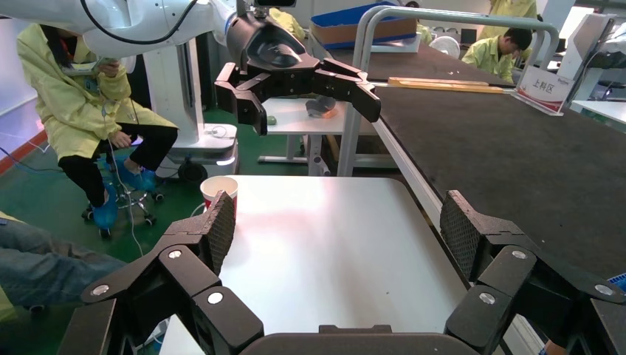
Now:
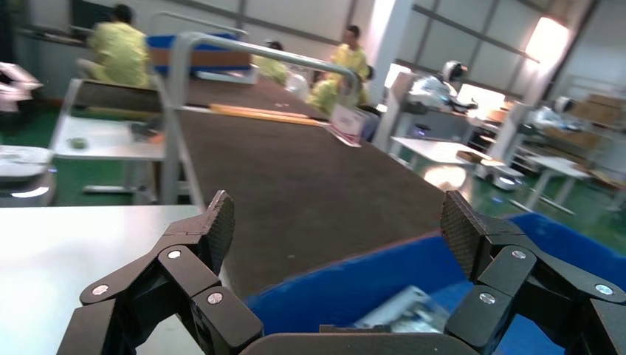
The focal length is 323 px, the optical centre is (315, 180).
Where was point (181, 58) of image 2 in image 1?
[366, 34]
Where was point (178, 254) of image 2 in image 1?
on the gripper
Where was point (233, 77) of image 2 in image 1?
[395, 47]
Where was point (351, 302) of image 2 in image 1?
out of view
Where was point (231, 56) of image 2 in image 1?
[398, 25]
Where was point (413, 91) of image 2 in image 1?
[610, 38]
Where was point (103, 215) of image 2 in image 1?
[304, 184]
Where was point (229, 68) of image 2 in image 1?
[392, 38]
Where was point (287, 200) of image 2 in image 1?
[506, 177]
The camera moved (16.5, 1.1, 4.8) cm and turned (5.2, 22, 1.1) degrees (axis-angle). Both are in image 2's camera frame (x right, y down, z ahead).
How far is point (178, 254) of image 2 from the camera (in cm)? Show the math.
In image 1: it moves with the camera, so can't triangulate
Depth by eye ~ 10.0 cm
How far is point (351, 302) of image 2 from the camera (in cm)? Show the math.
In image 1: out of view, so can't triangulate
Depth by eye ~ 35.4 cm
